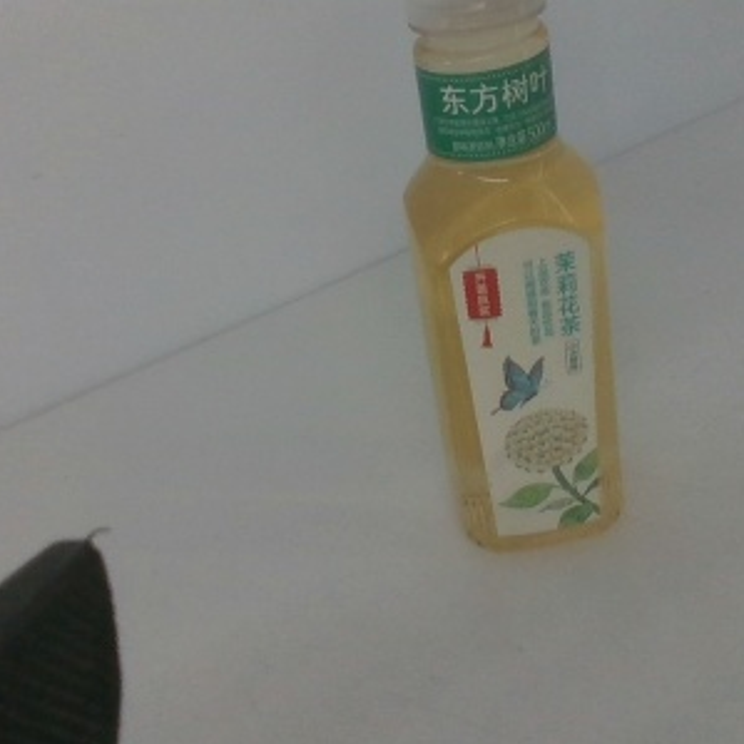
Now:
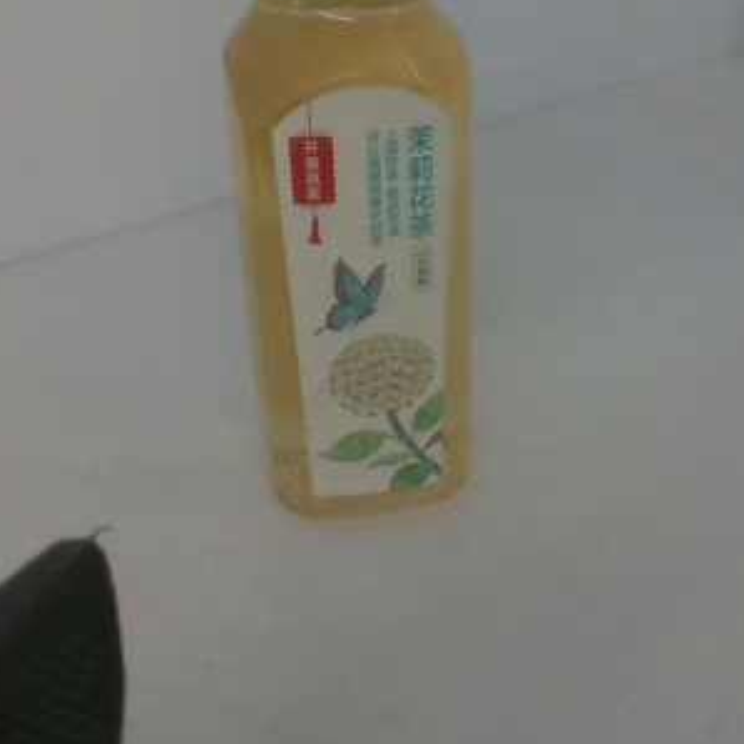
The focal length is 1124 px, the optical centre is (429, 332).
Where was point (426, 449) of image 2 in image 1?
[586, 494]
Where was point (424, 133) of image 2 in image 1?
[567, 257]
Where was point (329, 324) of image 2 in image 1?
[502, 406]
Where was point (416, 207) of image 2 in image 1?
[566, 312]
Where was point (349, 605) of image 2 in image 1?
[535, 625]
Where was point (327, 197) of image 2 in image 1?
[495, 312]
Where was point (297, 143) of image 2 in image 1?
[469, 275]
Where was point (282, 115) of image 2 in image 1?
[456, 256]
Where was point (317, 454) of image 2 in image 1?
[498, 503]
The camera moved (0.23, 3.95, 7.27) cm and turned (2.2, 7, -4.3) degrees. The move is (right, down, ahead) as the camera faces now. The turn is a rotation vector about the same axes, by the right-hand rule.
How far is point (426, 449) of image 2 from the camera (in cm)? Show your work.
Match in image 1: (586, 494)
Lens distortion: small
Without the rotation = (586, 494) rotated by (-2.2, -7, 4.3) degrees = (434, 543)
Disparity in y = 543 − 449 = 94 px
Pixels from centre = 543 − 332 = 211 px
Depth = (focal length × move down − pixels from centre × move ahead) ÷ disparity = (1124 × 3.95 − 211 × 7.27) ÷ 94 = (4439.8 − 1533.97) ÷ 94 = 2905.83 ÷ 94 = 30.9 cm
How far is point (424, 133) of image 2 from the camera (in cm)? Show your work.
Match in image 1: (567, 257)
Lens distortion: small
Without the rotation = (567, 257) rotated by (-2.2, -7, 4.3) degrees = (433, 306)
Disparity in y = 306 − 133 = 173 px
Pixels from centre = 306 − 332 = -26 px
Depth = (focal length × move down − pixels from centre × move ahead) ÷ disparity = (1124 × 3.95 − (-26) × 7.27) ÷ 173 = (4439.8 − (-189.02)) ÷ 173 = 4628.82 ÷ 173 = 26.8 cm
